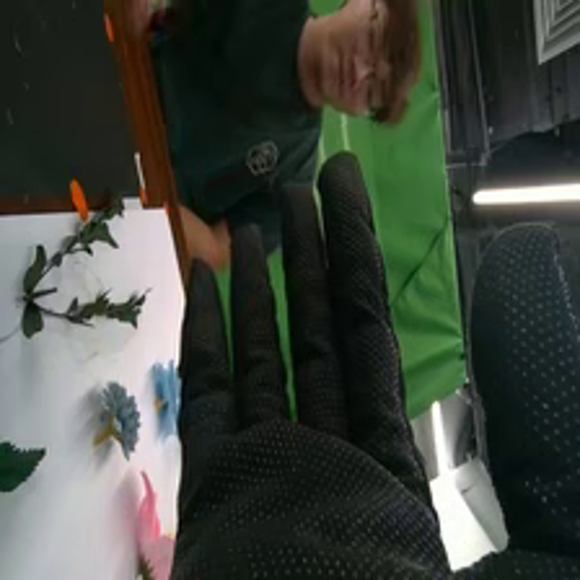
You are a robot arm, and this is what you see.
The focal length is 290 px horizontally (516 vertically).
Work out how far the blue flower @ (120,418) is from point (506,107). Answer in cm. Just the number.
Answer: 210.5
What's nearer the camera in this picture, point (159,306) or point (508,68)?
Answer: point (159,306)
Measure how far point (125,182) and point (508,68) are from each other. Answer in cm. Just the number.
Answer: 201.8
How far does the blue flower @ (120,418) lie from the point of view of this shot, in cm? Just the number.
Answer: 21.7
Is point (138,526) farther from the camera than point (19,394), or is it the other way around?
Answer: point (138,526)
